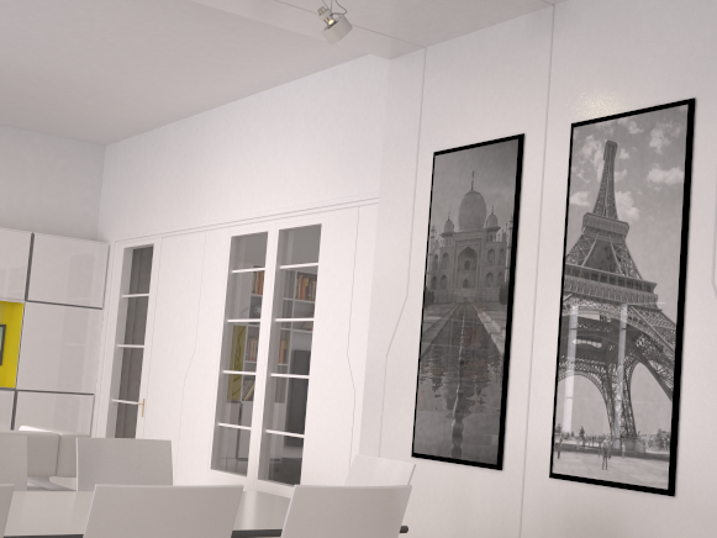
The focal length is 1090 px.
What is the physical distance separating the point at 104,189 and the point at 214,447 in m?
3.70

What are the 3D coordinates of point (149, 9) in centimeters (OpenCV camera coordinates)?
(-129, -161, 700)

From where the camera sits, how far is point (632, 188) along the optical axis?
5.06 m

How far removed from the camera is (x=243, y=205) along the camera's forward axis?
874cm

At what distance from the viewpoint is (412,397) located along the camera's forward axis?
632cm

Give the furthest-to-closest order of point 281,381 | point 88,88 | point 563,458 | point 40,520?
point 88,88
point 281,381
point 563,458
point 40,520

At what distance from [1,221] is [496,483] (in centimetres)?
680

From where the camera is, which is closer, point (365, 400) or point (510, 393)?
point (510, 393)

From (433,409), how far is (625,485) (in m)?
1.48

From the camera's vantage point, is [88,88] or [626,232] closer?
[626,232]

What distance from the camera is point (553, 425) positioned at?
5.32 meters

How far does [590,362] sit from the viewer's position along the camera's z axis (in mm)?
5148

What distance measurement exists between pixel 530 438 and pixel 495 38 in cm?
224

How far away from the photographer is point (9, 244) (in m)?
10.5

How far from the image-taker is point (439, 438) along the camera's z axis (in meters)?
6.04

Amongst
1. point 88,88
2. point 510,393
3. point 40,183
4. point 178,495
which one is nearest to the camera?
point 178,495

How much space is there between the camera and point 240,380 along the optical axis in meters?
8.53

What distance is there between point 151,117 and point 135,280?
1.75 m

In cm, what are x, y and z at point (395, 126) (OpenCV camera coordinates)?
(23, -88, 681)

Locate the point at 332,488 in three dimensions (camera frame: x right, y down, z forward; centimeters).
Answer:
(-8, 72, 361)

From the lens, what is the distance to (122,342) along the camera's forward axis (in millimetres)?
10614

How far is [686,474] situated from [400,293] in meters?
2.38
